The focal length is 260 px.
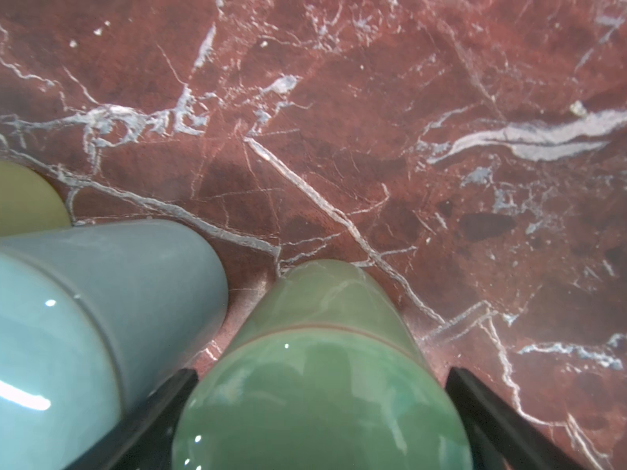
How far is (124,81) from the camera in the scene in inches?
5.71

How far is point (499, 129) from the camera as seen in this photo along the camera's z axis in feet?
0.438

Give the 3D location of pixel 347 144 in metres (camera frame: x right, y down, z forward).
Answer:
(0.018, -0.045, 0.140)

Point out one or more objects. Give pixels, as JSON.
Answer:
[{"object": "green canister", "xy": [319, 386]}]

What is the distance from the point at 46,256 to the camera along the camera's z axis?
7.6 cm

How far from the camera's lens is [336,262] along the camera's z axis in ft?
0.479

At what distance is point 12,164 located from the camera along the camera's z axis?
150 millimetres

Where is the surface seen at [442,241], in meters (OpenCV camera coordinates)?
(0.071, 0.003, 0.143)

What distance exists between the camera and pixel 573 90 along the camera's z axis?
0.421 ft

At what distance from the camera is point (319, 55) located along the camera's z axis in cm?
13.6

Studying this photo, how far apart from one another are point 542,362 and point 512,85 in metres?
0.143

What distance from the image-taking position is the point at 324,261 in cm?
14.8

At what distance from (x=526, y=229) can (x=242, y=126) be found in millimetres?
162

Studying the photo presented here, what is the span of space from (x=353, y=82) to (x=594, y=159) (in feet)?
0.429

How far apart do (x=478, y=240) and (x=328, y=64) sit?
11.8 cm

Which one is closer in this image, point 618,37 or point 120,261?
point 120,261

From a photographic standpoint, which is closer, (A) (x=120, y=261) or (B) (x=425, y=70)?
(A) (x=120, y=261)

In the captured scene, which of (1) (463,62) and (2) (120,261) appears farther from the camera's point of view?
(1) (463,62)
